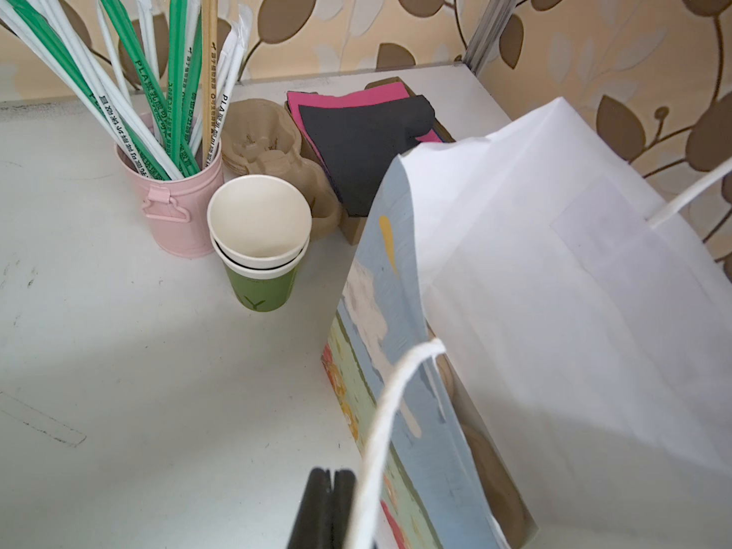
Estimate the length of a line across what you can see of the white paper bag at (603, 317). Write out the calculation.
Real size ≈ 24.2 cm
Endpoints: (503, 128), (727, 548)
Size in the image = √((727 − 503)² + (548 − 128)²) = 476 px
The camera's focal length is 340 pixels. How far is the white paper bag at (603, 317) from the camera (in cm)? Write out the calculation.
Depth = focal length × real size / size in the image = 340 × 24.2 / 476 = 17.3 cm
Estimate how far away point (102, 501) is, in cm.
28.6
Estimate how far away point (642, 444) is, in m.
0.198
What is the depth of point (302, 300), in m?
0.401
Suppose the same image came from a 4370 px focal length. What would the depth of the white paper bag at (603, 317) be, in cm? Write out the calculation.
Depth = focal length × real size / size in the image = 4370 × 24.2 / 476 = 222.2 cm
